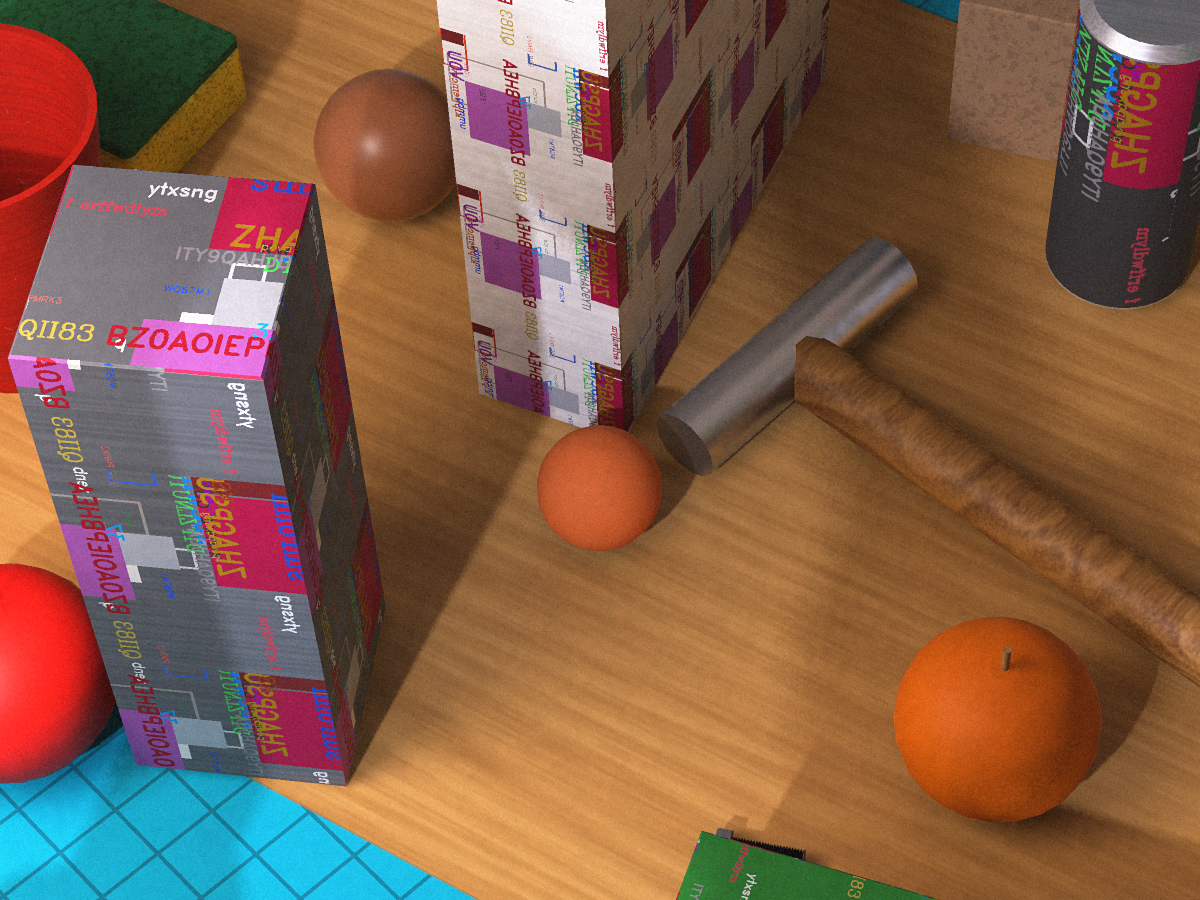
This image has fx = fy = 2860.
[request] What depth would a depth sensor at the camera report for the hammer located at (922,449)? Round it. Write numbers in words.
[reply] Ninety-eight centimetres.
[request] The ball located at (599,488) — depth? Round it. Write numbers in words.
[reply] Ninety-five centimetres.
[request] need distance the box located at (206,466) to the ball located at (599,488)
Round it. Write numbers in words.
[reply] Nineteen centimetres.
